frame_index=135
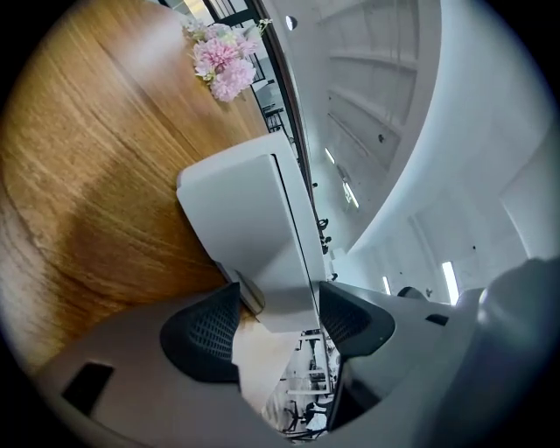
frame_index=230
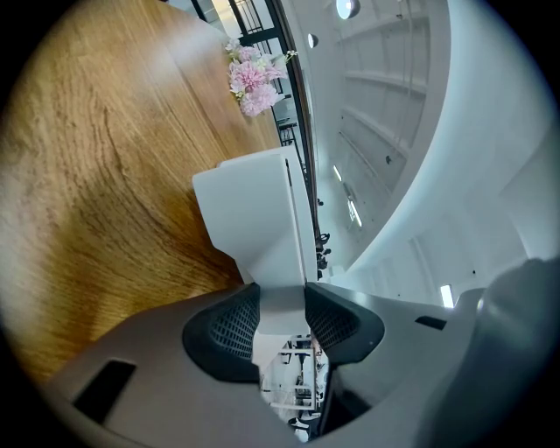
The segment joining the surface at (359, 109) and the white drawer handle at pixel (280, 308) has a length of five hundred six centimetres.
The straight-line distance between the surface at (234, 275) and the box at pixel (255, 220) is ten centimetres.
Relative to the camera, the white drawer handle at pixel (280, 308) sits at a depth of ten centimetres.
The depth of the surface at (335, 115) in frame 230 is three hundred seventy-two centimetres.
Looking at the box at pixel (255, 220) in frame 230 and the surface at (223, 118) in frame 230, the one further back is the surface at (223, 118) in frame 230.
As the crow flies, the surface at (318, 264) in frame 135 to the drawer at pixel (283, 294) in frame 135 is four centimetres.
